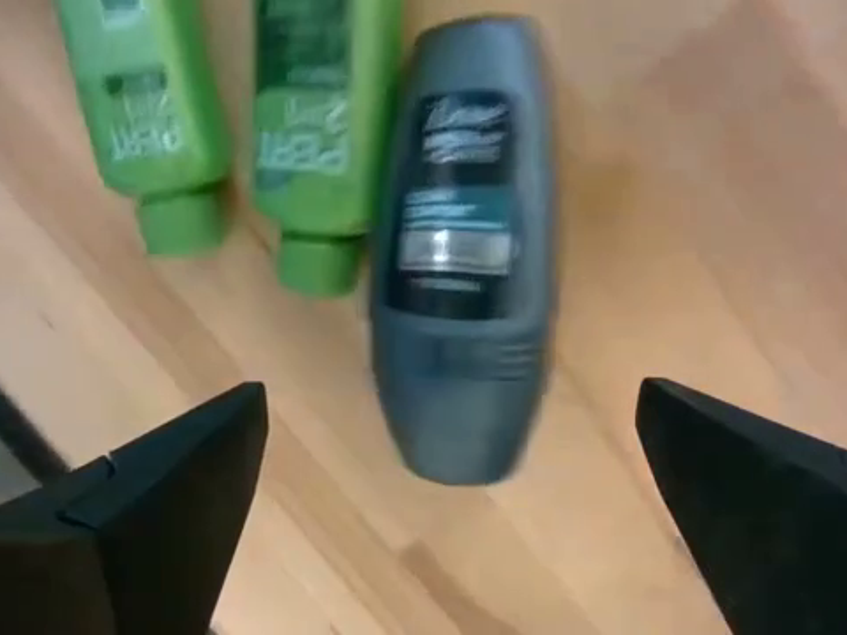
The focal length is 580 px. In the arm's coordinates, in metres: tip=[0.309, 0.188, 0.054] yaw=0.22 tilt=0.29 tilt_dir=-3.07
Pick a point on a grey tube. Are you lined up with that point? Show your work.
Grey tube: pixel (459, 249)
Where the gripper would land: (490, 367)
Error right in the image: about -0.008 m
Error up in the image: about 0.026 m
Image right, in the arm's axes = (cos(yaw), sin(yaw)) = (cos(0.22), sin(0.22)) = (0.976, 0.218)
Image up, in the arm's axes = (-sin(yaw), cos(yaw)) = (-0.218, 0.976)
Move = error right * image right + error up * image up = -0.008 * (0.976, 0.218) + 0.026 * (-0.218, 0.976) = (-0.013, 0.024) m
Target = tip + move = (0.309, 0.188) + (-0.013, 0.024) = (0.296, 0.212) m
Length of the move = sqrt((-0.013)^2 + 0.024^2) = 0.027 m
Lined up (within 0.02 m)? 0.027 >= 0.02, so no
